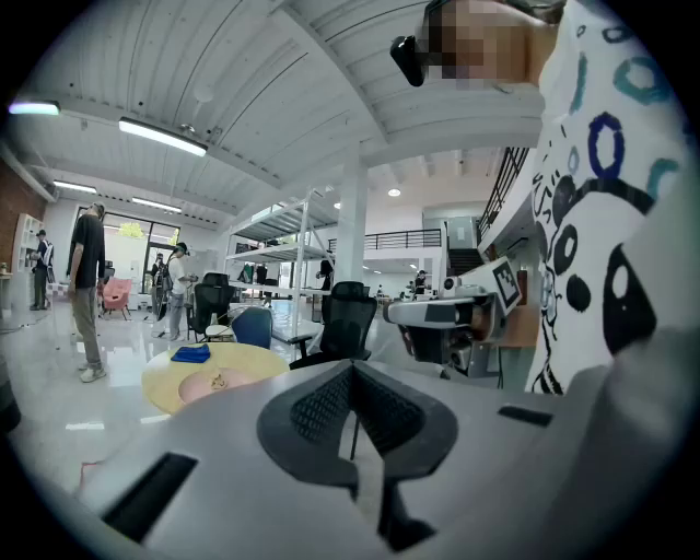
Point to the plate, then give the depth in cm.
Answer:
(212, 384), 40.5 cm

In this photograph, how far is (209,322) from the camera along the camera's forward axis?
1.71m

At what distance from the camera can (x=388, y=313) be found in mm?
167

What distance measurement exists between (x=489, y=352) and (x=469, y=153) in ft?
16.85

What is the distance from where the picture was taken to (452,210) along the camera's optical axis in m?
5.22

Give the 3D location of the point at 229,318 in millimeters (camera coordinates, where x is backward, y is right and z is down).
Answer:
(-1971, -1670, 552)

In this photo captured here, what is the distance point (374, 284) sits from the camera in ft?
22.59

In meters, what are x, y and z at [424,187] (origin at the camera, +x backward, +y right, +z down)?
(-4.801, 2.510, -3.054)

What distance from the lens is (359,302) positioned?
1.42 metres

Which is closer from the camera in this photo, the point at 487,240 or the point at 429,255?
the point at 487,240

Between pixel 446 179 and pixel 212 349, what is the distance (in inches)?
244.99

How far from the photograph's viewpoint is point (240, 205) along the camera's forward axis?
3.50 m

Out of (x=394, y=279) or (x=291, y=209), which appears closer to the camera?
(x=291, y=209)

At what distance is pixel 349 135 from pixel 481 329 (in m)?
2.43

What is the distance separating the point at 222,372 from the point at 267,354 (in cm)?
26.9

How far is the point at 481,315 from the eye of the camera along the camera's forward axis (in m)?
0.16

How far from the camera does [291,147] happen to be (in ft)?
6.17

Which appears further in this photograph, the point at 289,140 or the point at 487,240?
the point at 487,240
